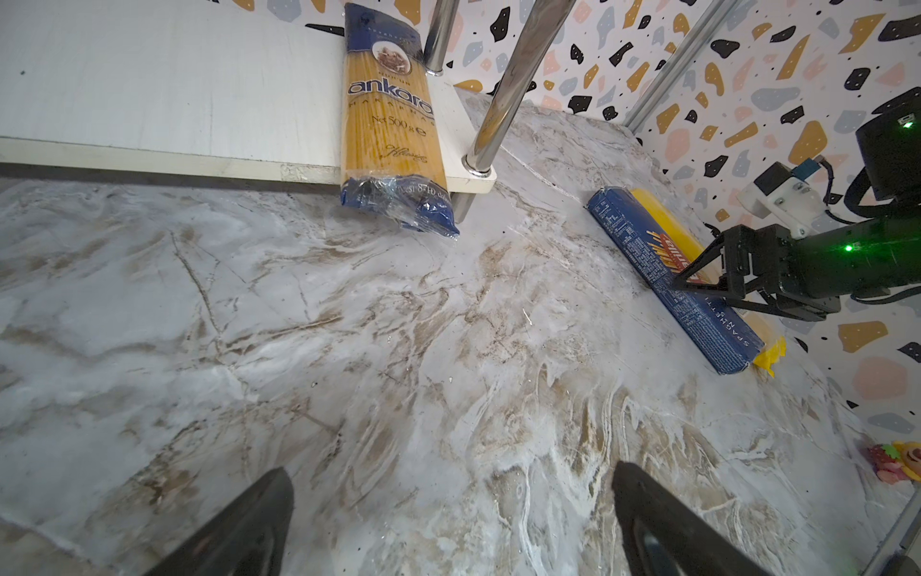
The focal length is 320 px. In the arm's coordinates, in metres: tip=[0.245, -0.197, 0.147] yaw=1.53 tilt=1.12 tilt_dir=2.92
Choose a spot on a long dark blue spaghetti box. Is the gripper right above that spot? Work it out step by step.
Long dark blue spaghetti box: at (730, 344)
Going straight down, the gripper lands at: (371, 523)
Gap right in the picture ≈ 0.383 m
Gap up in the picture ≈ 0.168 m
Picture right, in the arm's axes = (cos(yaw), sin(yaw)) = (cos(1.53), sin(1.53)) = (0.041, 0.999)
Picture up, in the arm's axes = (-sin(yaw), cos(yaw)) = (-0.999, 0.041)
Move = gap right × picture right + gap up × picture up = 0.383 × (0.041, 0.999) + 0.168 × (-0.999, 0.041) = (-0.152, 0.390) m
New position = tip + move = (0.245, -0.197) + (-0.152, 0.390) = (0.093, 0.193) m
Distance to move = √((-0.152)² + 0.390²) = 0.419 m
Lined up (within 0.02 m)? 0.419 ≥ 0.02, so no
